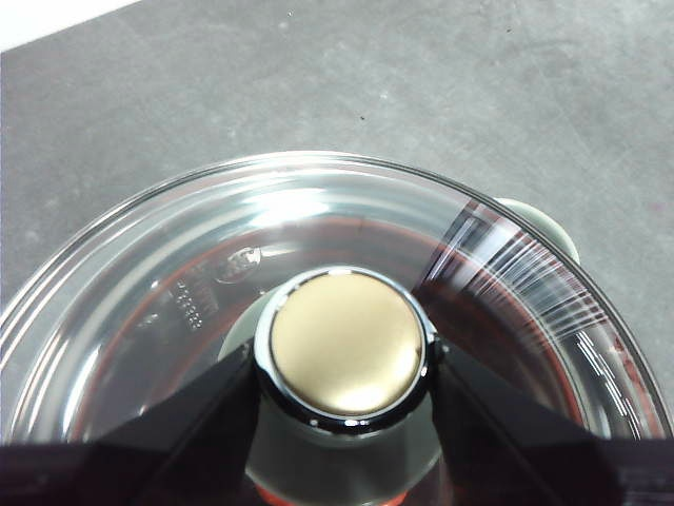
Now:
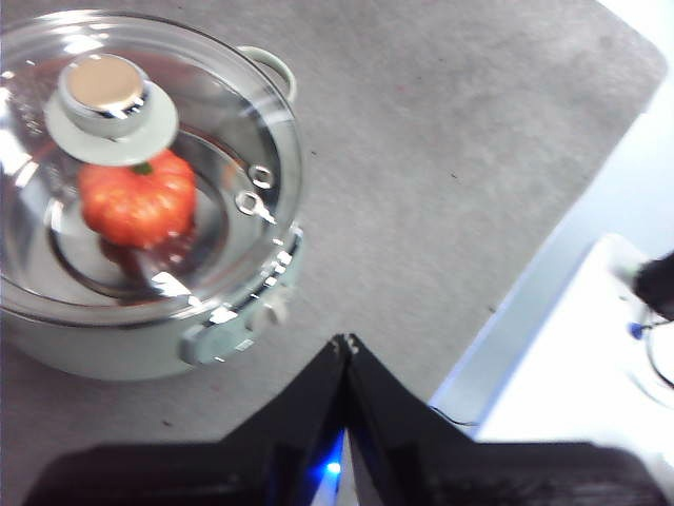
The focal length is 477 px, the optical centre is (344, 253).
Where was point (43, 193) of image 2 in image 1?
hidden
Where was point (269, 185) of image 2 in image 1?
hidden
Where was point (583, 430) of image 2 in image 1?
out of view
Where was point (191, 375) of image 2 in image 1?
out of view
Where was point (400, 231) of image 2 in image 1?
out of view
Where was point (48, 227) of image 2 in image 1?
hidden
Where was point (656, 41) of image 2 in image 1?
out of view
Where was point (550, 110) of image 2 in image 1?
out of view
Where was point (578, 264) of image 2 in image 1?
out of view
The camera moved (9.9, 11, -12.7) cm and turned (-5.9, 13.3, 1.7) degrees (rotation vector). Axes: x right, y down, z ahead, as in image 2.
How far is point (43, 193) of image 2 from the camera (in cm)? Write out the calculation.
Same point in image 1: hidden, so can't triangulate
Depth by eye ≈ 38.0 cm
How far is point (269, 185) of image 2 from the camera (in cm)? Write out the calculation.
Same point in image 1: hidden, so can't triangulate
Depth by eye ≈ 37.1 cm
